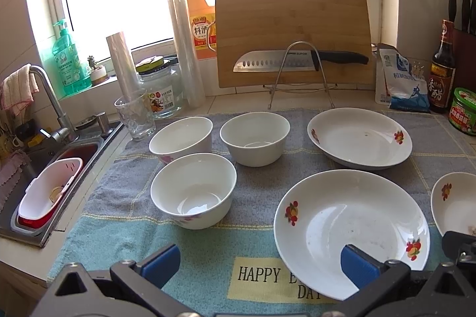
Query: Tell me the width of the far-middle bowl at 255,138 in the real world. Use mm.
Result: 103 millimetres
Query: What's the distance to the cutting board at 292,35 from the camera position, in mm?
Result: 468 millimetres
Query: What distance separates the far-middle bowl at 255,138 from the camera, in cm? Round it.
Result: 42 centimetres
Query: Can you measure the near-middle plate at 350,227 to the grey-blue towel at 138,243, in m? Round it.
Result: 0.27 metres
